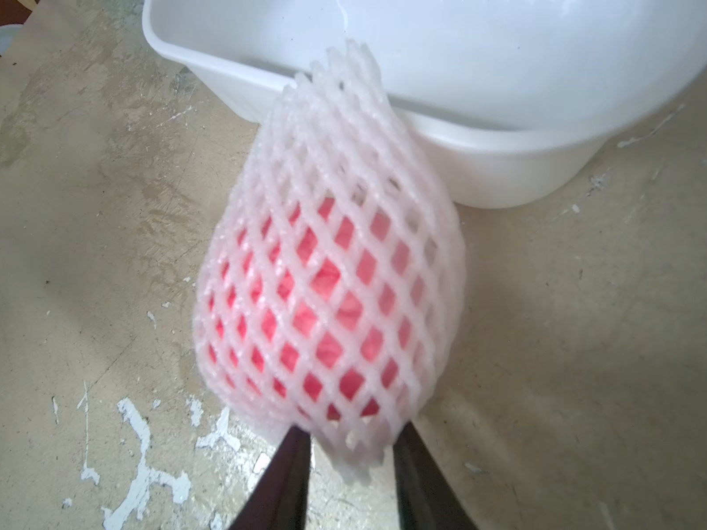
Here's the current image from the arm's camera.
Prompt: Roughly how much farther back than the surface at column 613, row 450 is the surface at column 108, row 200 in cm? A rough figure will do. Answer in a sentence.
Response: Relative to the camera, the surface at column 108, row 200 is deeper than the surface at column 613, row 450 by 12 cm.

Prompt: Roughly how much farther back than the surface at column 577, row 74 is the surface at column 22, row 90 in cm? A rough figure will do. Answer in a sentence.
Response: Relative to the camera, the surface at column 22, row 90 is deeper than the surface at column 577, row 74 by 18 cm.

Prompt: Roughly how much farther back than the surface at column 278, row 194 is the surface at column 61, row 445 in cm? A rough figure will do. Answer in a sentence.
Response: Relative to the camera, the surface at column 61, row 445 is deeper than the surface at column 278, row 194 by 11 cm.

